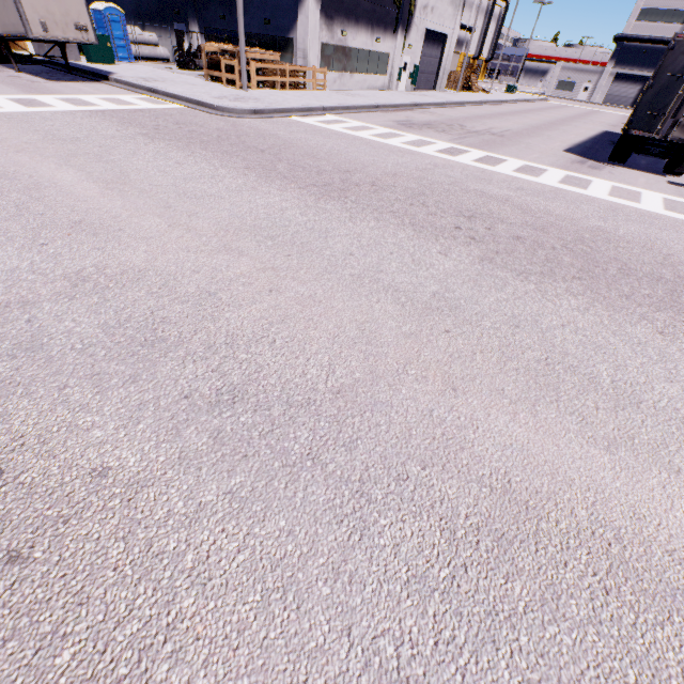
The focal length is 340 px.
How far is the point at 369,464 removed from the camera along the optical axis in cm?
261

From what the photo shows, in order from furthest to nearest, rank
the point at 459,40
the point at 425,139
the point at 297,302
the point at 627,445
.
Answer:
1. the point at 459,40
2. the point at 425,139
3. the point at 297,302
4. the point at 627,445

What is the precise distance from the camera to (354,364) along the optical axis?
3.42 m

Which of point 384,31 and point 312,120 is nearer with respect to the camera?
point 312,120

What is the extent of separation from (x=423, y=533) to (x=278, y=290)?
10.2 feet

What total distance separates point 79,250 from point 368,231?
4.28 meters

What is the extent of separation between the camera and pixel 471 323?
4203mm

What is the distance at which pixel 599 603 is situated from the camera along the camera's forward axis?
6.79ft

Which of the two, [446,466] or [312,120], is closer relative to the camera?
[446,466]

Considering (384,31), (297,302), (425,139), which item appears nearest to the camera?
(297,302)

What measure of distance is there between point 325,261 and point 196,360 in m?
2.52

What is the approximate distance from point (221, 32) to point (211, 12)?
1314mm

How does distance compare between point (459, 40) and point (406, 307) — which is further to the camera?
point (459, 40)

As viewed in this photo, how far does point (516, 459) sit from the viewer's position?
2.79m

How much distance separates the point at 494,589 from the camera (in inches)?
81.3

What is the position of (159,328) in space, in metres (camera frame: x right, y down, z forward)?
(-1.88, -0.14, 3.52)

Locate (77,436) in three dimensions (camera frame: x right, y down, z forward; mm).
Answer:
(-1953, 698, 2525)

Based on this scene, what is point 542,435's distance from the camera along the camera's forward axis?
2996 millimetres

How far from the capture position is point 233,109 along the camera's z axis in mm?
13227

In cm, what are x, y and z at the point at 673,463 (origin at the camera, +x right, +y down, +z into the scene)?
(283, 104, 292)

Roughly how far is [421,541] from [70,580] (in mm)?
2044

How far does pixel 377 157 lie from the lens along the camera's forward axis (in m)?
10.5

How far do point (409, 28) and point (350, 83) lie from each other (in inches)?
346
